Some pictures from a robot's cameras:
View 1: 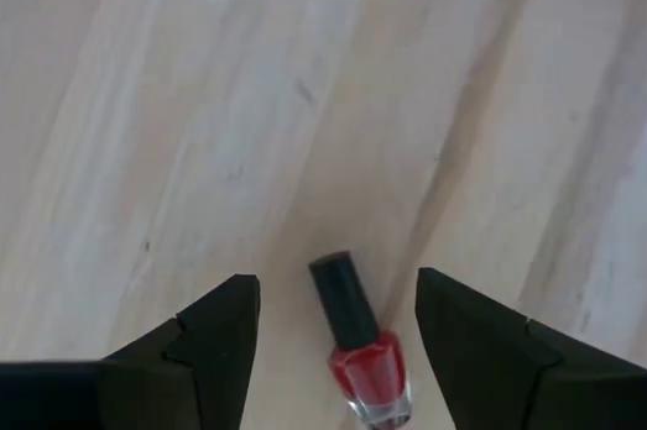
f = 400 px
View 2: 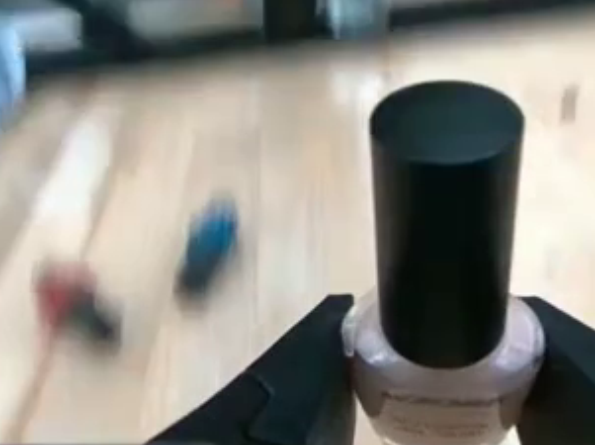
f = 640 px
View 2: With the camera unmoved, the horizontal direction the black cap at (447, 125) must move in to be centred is left.
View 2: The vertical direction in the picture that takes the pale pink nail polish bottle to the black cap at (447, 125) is up.
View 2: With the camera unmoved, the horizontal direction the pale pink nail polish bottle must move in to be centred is left.
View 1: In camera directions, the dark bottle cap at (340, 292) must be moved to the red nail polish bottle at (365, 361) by 0.8 centimetres to the right, 2.4 centimetres down and 0.2 centimetres back.
